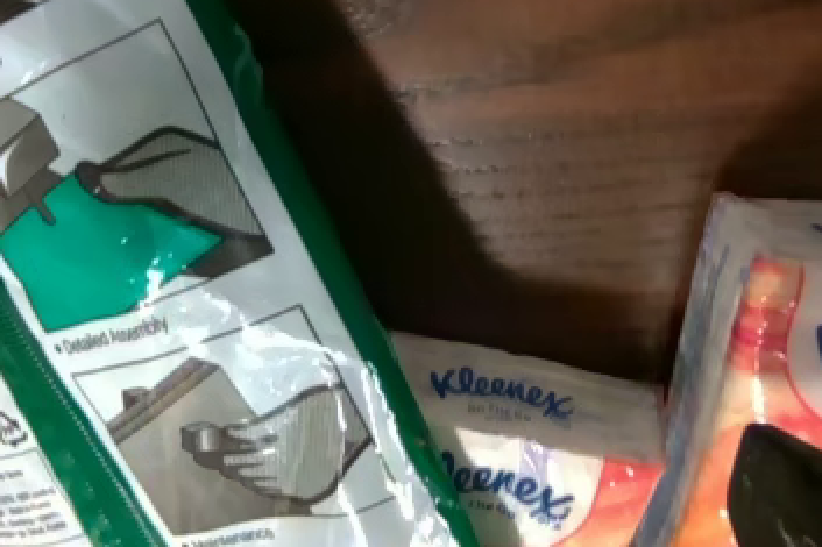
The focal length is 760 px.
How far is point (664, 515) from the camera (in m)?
0.13
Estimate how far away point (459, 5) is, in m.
0.12
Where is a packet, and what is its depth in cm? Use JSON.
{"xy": [543, 429], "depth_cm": 12.8}
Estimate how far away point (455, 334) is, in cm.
14.9
